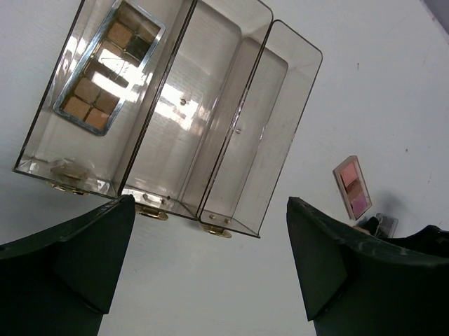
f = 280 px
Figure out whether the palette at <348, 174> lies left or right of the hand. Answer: Right.
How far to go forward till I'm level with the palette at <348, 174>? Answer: About 7.7 inches.
